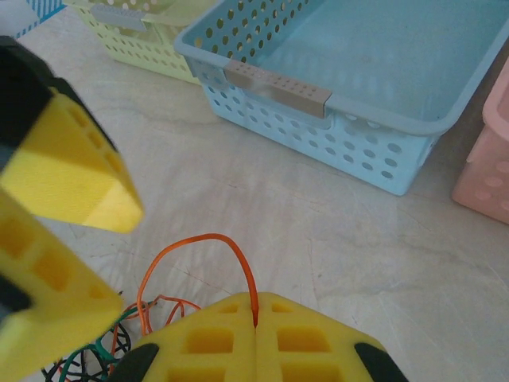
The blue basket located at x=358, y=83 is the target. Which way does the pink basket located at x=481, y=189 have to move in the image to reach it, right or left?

left

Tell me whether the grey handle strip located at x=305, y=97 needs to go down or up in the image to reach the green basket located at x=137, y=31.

up

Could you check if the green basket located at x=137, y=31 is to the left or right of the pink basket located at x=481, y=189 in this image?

left

